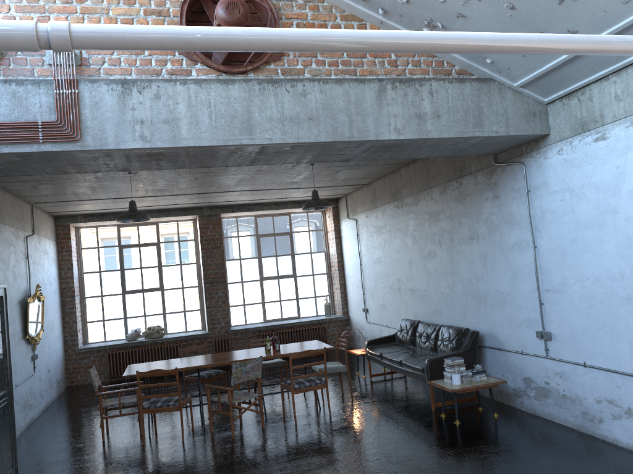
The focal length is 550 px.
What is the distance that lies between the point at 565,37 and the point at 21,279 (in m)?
9.37

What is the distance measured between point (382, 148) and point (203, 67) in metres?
2.15

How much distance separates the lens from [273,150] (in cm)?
583

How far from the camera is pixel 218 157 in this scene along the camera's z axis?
5.87 metres

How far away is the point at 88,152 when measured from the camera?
513 centimetres

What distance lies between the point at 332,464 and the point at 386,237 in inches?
239

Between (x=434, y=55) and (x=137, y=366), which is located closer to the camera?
(x=434, y=55)

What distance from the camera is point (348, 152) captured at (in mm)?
6270

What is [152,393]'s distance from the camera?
10749 millimetres

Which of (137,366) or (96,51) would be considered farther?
(137,366)

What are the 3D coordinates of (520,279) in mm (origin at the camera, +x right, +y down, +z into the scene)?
(2644, 548, 7094)

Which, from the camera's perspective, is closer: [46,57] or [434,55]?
[46,57]

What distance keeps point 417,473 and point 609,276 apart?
281cm

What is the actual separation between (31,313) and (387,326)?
6808mm

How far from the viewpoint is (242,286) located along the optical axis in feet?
47.1

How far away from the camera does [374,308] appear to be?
12.4 metres

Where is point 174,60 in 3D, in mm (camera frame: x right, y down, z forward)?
(-1405, -1741, 5407)

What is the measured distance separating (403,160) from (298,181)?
7.55 ft

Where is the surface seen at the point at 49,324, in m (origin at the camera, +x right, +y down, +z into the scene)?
(-5.45, 1.79, 11.20)

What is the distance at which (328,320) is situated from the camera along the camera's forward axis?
45.9ft

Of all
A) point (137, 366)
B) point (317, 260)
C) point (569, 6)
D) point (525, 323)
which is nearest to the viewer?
point (569, 6)

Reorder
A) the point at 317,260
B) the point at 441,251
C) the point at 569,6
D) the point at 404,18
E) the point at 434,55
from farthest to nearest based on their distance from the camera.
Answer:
the point at 317,260 → the point at 441,251 → the point at 434,55 → the point at 404,18 → the point at 569,6

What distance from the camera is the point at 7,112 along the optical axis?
192 inches
